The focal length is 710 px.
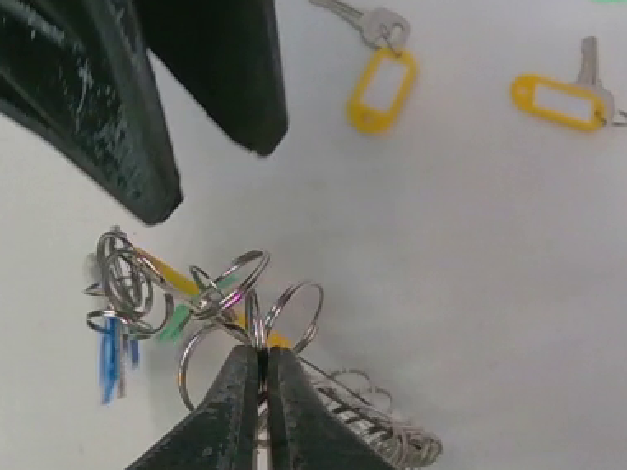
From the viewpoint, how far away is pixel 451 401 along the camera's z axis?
0.28 meters

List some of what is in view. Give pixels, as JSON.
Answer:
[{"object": "keyring", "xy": [226, 299]}]

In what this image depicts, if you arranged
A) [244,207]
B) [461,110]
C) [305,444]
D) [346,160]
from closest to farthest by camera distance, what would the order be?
[305,444]
[244,207]
[346,160]
[461,110]

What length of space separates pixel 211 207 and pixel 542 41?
0.650ft

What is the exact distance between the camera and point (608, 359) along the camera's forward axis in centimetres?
30.8

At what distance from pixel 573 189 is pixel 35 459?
0.857ft

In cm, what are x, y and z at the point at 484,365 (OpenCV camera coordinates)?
(7.0, 5.4, 29.3)

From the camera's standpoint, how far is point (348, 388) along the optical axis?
267 mm

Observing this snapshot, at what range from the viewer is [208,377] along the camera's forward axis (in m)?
0.26

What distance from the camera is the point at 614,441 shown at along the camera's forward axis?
293 mm

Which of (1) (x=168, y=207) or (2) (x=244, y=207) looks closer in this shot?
(1) (x=168, y=207)

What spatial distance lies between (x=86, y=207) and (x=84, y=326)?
1.95 inches

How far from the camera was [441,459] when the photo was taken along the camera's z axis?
27.2 centimetres

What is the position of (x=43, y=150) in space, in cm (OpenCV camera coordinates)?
(-11.1, -3.5, 28.7)

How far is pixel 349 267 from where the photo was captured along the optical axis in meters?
0.30

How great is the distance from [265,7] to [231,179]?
14.2cm

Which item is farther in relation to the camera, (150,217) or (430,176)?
(430,176)

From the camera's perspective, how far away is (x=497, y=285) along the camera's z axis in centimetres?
31.0
